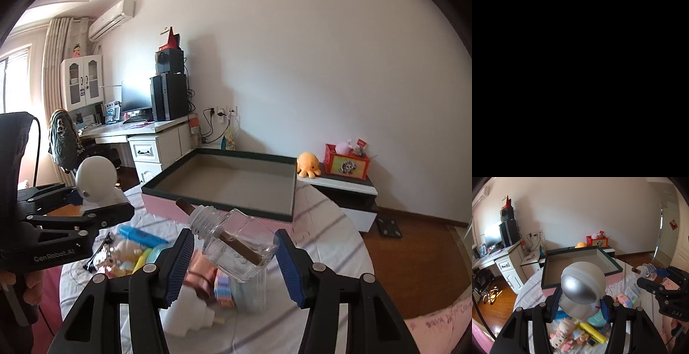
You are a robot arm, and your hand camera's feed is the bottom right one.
Query: Point column 560, row 227 — depth?
Options: 587.3 centimeters | 268.2 centimeters | 55.9 centimeters | 122.5 centimeters
Result: 122.5 centimeters
Query: Distance of the toys at column 569, row 337 from camera < 30 centimeters?
Options: Yes | No
Result: Yes
Query: Measured from the camera, is point column 562, row 298 farther than point column 524, row 229?
Options: Yes | No
Result: No
Query: Estimate the distance that separates point column 567, row 215 and the toys at column 569, row 337.
Options: 140.7 centimeters | 302.5 centimeters | 1398.7 centimeters | 650.5 centimeters
Result: 140.7 centimeters
Query: Where along the depth axis is point column 631, row 263, counting from the camera?
Options: 36.6 centimeters | 77.2 centimeters | 163.0 centimeters
Result: 163.0 centimeters
Query: Of the two, point column 542, row 269 and point column 567, row 215, which is closest to the camera?
Options: point column 567, row 215 | point column 542, row 269
Result: point column 542, row 269
